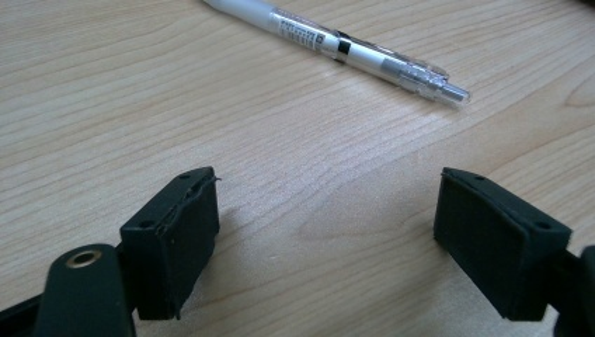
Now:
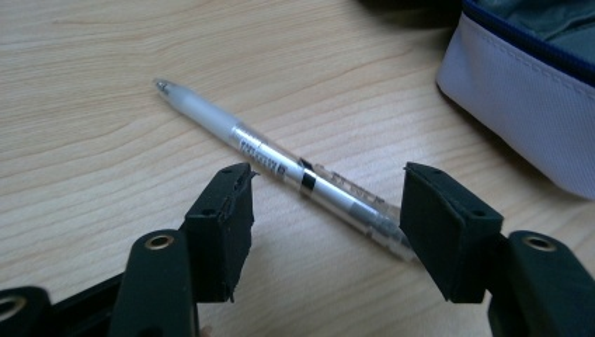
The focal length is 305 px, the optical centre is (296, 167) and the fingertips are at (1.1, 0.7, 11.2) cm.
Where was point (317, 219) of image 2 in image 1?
[351, 80]
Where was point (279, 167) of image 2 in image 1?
[318, 37]
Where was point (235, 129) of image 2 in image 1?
[272, 14]
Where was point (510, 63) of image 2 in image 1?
out of view
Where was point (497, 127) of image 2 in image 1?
out of view
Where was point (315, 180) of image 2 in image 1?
[349, 46]
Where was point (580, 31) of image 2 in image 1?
out of view
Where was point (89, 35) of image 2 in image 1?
out of view
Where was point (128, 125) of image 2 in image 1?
[173, 24]
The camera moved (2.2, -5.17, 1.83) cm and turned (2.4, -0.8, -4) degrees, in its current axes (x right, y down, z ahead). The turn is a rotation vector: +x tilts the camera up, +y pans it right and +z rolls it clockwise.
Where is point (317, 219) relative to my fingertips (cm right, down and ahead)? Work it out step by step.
In image 1: (351, 80)
Lens distortion: small
Corrected for the turn = (351, 80) rotated by (-2.4, 0.8, 4) degrees = (360, 98)
Shift in y = 98 - 219 = -121 px
Pixels from centre = 98 - 167 = -69 px
Depth = (focal length · move down - pixels from centre · move ahead) / shift = (305 · (-5.17) - (-69) · 1.83) / (-121) = (-1576.85 - (-126.27)) / (-121) = -1450.58 / (-121) = 12.0 cm
Right of the camera = (x - centre x) · depth / focal length = (317 - 296) · 12.0 / 305 = 0.8 cm
Down from the camera = (y - centre y) · depth / focal length = (219 - 167) · 12.0 / 305 = 2.0 cm
From the fingertips = (right, down, depth) - fingertips = (0.8, 2.0, 12.0) - (1.1, 0.7, 11.2) = (-0.3, 1.3, 0.8) cm
Between the fingers? maybe
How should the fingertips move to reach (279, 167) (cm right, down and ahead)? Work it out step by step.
In image 1: (318, 37)
Lens distortion: small
Corrected for the turn = (318, 37) rotated by (-2.4, 0.8, 4) degrees = (330, 54)
Shift in y = 54 - 167 = -113 px
Pixels from centre = 54 - 167 = -113 px
Depth = (focal length · move down - pixels from centre · move ahead) / shift = (305 · (-5.17) - (-113) · 1.83) / (-113) = (-1576.85 - (-206.79)) / (-113) = -1370.06 / (-113) = 12.1 cm
Right of the camera = (x - centre x) · depth / focal length = (279 - 296) · 12.1 / 305 = -0.7 cm
Down from the camera = (y - centre y) · depth / focal length = (167 - 167) · 12.1 / 305 = 0.0 cm
From the fingertips = (right, down, depth) - fingertips = (-0.7, 0.0, 12.1) - (1.1, 0.7, 11.2) = (-1.8, -0.7, 0.9) cm
Between the fingers? maybe
